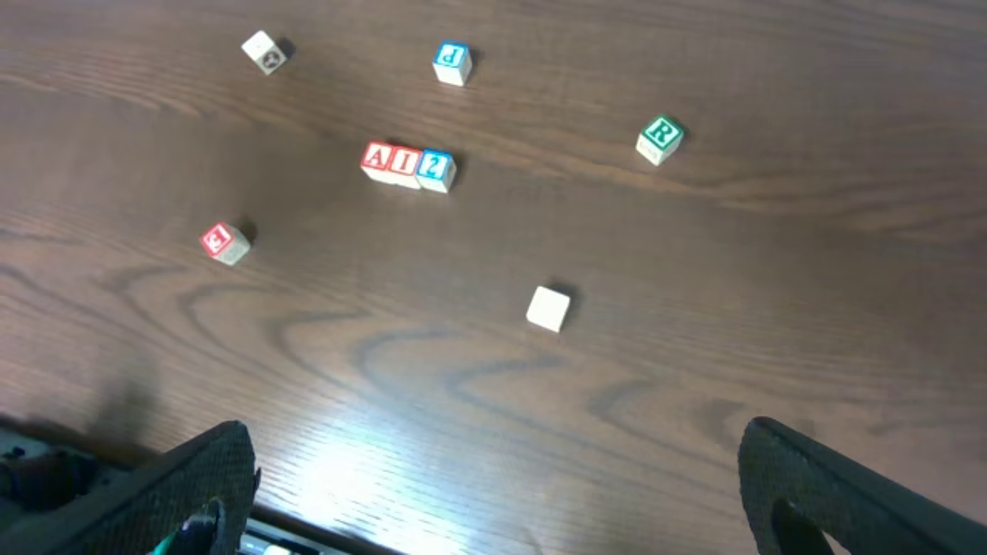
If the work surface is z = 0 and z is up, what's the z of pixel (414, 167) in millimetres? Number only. 30
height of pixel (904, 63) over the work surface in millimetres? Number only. 0
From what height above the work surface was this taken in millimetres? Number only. 472
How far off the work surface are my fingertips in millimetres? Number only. 373
